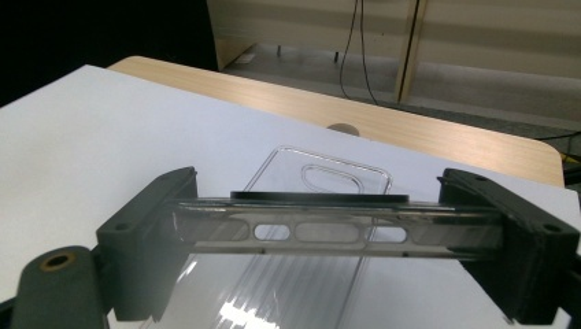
When the container at (322, 180) and point (311, 311) are compared by camera distance, the farther is the container at (322, 180).
The Euclidean distance from the lid at (219, 230) to point (536, 130) measures 1709 mm.
Of point (554, 184) and point (561, 257), the camera is closer to point (561, 257).
Going straight from point (561, 257) to the container at (322, 180) covers 258 mm.
Comparing the lid at (219, 230) with point (536, 130), the nearer to the camera is the lid at (219, 230).
Seen from the camera, point (525, 100) lies at a depth of 1484 mm.
The z-distance from the camera to point (503, 95) is 1535 mm.
From point (554, 184) to point (525, 100) it is 1505 mm.
